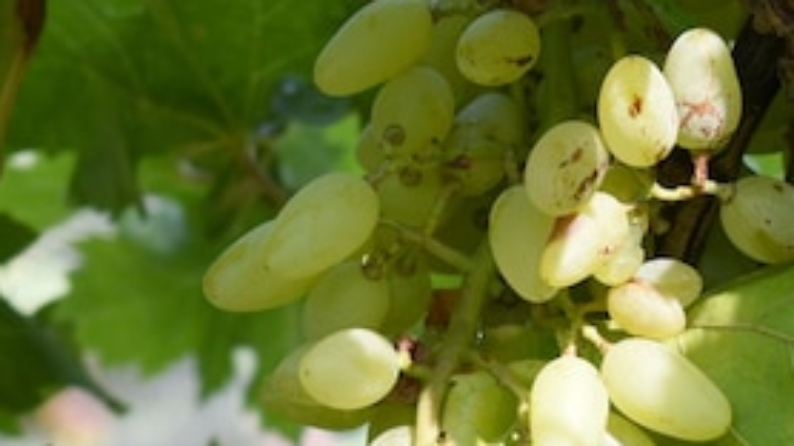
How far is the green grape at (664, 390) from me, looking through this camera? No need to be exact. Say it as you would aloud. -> fifty-nine centimetres
